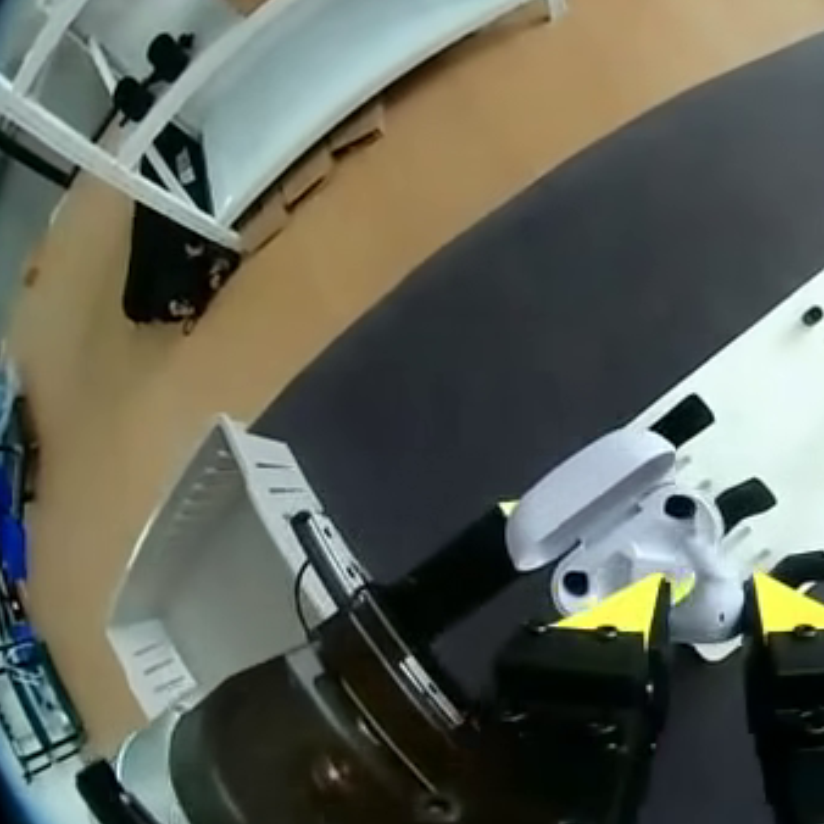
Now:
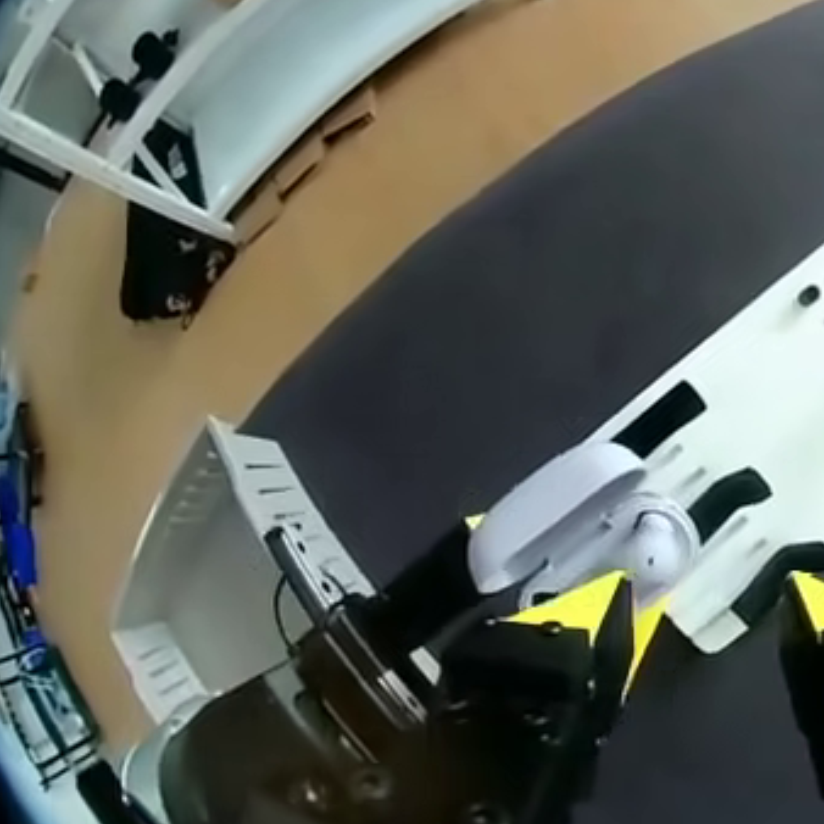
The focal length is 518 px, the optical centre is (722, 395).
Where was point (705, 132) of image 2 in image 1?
[715, 159]
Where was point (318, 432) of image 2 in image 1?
[327, 438]
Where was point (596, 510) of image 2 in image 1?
[627, 493]
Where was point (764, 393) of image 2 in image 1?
[768, 409]
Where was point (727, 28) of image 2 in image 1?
[732, 56]
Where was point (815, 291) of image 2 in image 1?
[818, 312]
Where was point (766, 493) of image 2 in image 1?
[771, 503]
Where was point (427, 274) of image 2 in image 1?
[445, 286]
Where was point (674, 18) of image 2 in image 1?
[680, 45]
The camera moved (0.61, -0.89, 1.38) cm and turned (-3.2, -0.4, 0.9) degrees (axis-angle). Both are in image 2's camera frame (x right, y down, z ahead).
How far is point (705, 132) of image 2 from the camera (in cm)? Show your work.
Same point in image 1: (715, 159)
Lens distortion: too large to triangulate
Depth by eye ≈ 32.8 cm
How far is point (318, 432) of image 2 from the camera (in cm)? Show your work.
Same point in image 1: (327, 438)
Lens distortion: too large to triangulate
Depth by eye ≈ 28.3 cm
